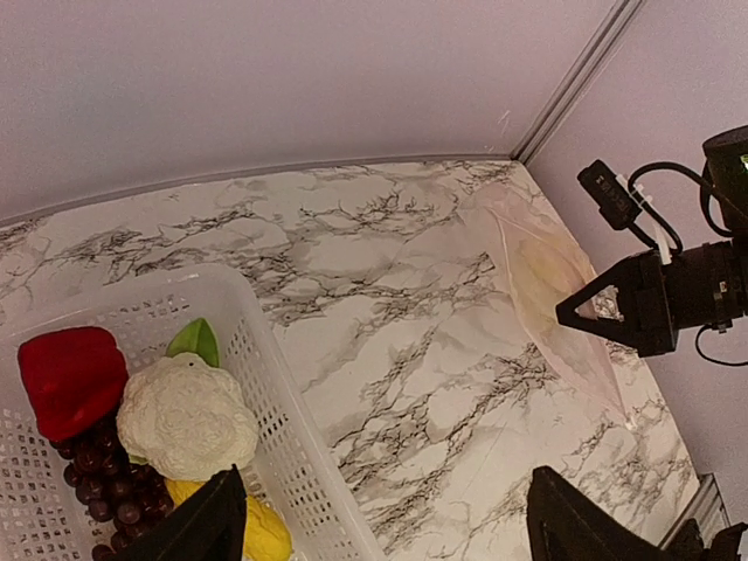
Q1. Would the red pepper at (74, 371) survive a crop that discards the left half of the image?
A1. no

Q2. To hide the green leaf at (195, 339), which half of the photo should you cover, the right or left?
A2. left

Q3. Were both items moved onto the same ray from the camera without changing their distances, which would be the occluder, the green leaf at (195, 339) or the red pepper at (74, 371)?
A3. the red pepper

